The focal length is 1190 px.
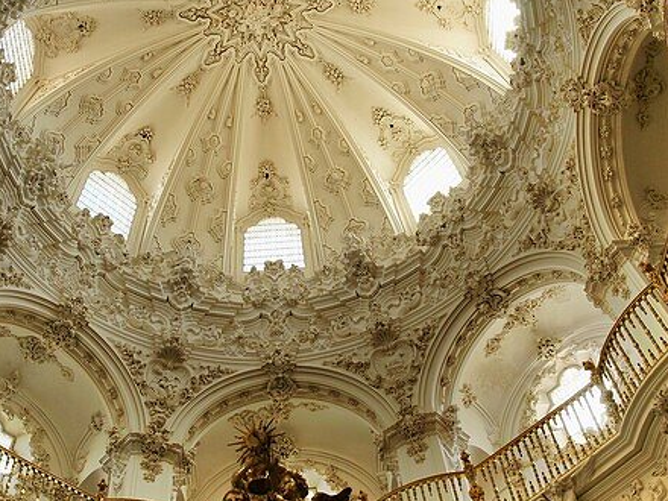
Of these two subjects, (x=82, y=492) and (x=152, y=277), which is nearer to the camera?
(x=82, y=492)

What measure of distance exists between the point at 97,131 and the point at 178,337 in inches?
214

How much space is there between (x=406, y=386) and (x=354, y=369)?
1154 mm

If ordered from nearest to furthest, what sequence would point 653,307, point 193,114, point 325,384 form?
point 653,307 < point 325,384 < point 193,114

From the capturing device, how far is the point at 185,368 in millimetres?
22863

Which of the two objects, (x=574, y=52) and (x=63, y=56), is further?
(x=63, y=56)

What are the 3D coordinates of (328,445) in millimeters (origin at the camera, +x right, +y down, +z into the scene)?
(-111, 3760, 22991)

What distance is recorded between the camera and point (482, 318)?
22.1 m

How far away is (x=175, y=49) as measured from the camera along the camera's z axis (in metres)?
27.2

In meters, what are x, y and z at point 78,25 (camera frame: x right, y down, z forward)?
(-5.56, -4.89, 25.79)

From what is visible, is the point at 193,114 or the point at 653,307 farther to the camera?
the point at 193,114

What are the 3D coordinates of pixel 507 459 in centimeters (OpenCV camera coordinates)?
(275, 331, 1903)

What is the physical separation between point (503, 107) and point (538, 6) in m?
2.42

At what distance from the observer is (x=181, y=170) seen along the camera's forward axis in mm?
26588

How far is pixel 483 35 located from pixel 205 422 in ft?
32.7

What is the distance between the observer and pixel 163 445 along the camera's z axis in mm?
21249

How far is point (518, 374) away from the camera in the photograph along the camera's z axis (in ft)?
73.1

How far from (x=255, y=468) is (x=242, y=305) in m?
12.8

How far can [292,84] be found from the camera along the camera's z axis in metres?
27.4

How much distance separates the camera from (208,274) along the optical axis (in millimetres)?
24593

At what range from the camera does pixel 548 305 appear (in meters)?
21.9

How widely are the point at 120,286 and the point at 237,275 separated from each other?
9.04 feet

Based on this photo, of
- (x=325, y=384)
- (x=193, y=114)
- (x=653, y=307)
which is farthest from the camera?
(x=193, y=114)
